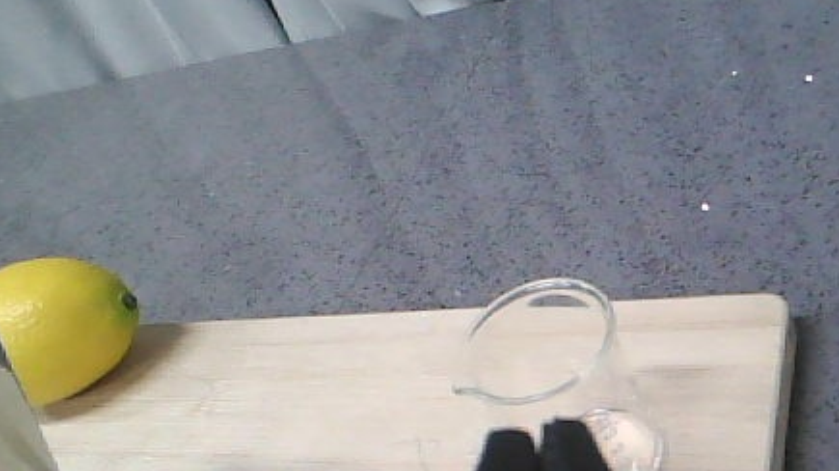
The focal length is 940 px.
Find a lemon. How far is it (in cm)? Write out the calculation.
Pixel: (62, 313)
Edges: (6, 267), (106, 372)
Span in the image = √((106 − 6)² + (372 − 267)²) = 145 px
Actual span ≈ 6.3 cm
Distance = focal length × actual span ÷ span in the image = 940 × 6.3 ÷ 145 = 40.8 cm
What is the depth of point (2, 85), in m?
0.88
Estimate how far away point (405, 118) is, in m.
0.59
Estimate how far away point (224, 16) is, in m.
0.76
